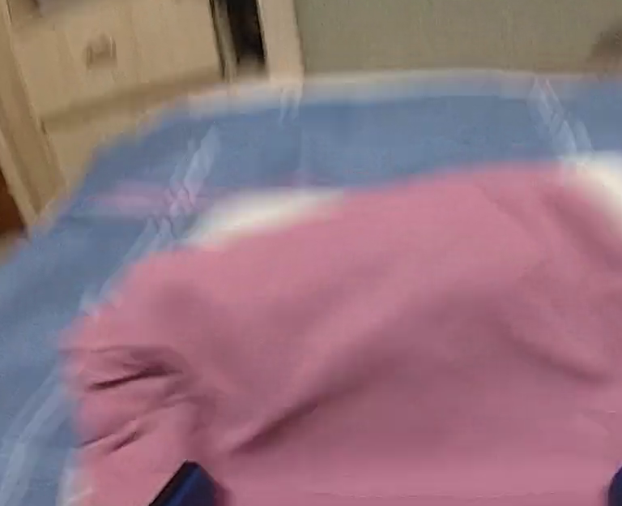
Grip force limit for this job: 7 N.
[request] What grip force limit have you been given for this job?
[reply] The grip force limit is 7 N.
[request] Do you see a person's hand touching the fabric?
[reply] No, there is no person's hand in view.
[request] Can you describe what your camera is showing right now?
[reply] A blurry view of a crumpled pink cloth lying on a blue surface with pale stripes, with light wooden furniture behind it and dark gripper tips at the bottom edge.
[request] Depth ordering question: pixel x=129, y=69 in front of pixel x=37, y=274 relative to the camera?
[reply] nope
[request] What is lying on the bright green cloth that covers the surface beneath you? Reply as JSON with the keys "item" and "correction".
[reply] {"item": "a pink cloth", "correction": "the covering underneath is blue with pale stripes, not bright green"}
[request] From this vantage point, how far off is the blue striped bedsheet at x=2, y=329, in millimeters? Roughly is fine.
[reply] 294 millimeters
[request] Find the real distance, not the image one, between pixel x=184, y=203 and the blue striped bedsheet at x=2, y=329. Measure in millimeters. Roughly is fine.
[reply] 158 millimeters
